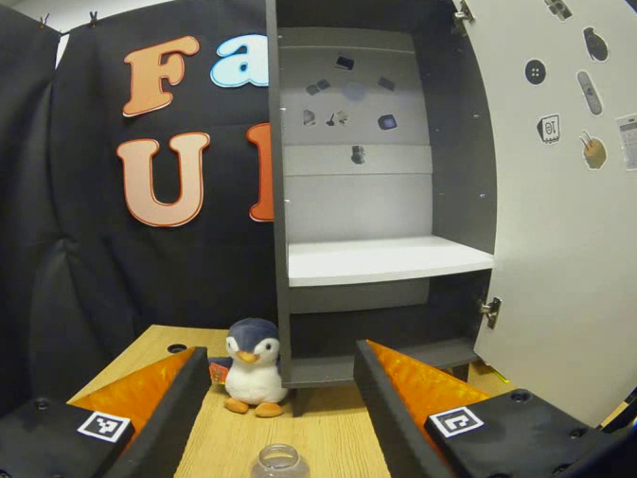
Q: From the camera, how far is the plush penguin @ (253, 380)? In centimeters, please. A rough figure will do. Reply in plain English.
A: Looking through the camera, the plush penguin @ (253, 380) is about 52 cm away.
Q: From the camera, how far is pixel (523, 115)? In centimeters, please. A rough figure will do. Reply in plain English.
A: Looking through the camera, pixel (523, 115) is about 33 cm away.
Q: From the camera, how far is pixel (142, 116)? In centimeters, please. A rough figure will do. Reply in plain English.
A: Looking through the camera, pixel (142, 116) is about 78 cm away.
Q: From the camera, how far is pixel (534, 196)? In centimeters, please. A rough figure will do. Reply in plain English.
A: Looking through the camera, pixel (534, 196) is about 35 cm away.
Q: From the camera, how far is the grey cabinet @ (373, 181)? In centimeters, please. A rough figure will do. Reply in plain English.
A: Looking through the camera, the grey cabinet @ (373, 181) is about 70 cm away.
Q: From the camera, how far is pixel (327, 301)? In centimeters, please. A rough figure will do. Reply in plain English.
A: Looking through the camera, pixel (327, 301) is about 73 cm away.
